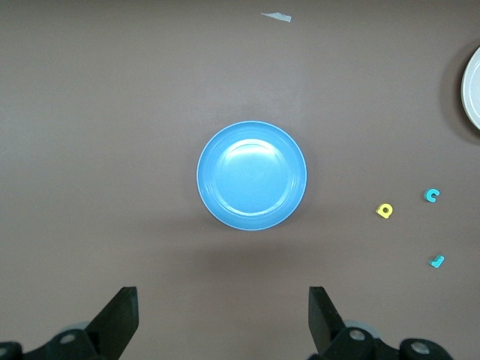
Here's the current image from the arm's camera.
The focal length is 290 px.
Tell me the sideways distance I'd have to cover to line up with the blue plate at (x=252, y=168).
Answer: right 28 millimeters
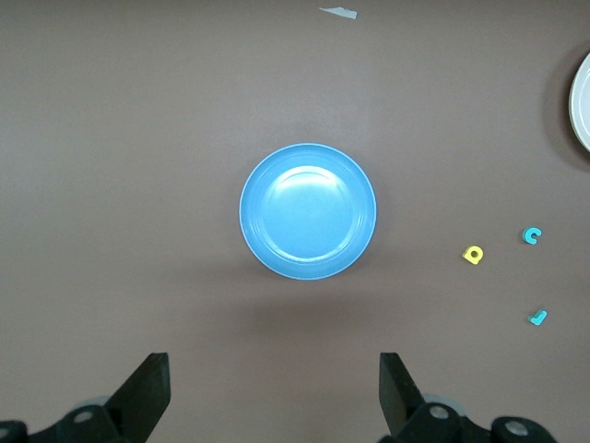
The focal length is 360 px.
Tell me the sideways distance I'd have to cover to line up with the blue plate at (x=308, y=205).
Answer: right 25 millimeters
